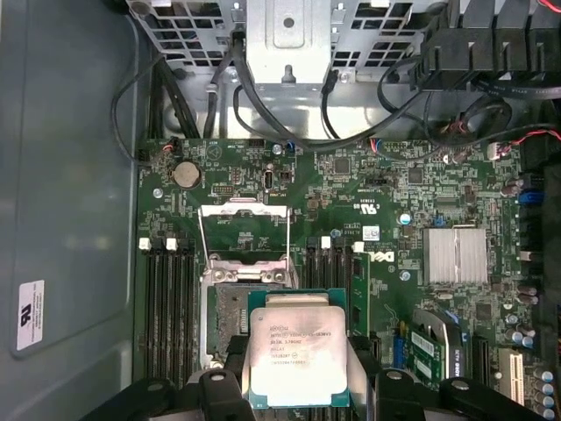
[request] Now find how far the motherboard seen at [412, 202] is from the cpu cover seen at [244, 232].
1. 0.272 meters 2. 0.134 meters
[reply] 2. 0.134 meters
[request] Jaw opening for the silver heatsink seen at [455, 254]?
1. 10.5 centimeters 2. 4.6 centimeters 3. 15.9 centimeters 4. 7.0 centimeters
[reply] 2. 4.6 centimeters
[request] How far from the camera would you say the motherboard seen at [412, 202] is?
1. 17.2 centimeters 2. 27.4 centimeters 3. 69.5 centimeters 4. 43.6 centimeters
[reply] 2. 27.4 centimeters
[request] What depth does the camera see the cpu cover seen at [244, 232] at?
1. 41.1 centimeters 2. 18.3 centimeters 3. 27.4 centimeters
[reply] 3. 27.4 centimeters
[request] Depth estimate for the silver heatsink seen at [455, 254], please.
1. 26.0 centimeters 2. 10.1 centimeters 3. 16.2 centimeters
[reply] 1. 26.0 centimeters
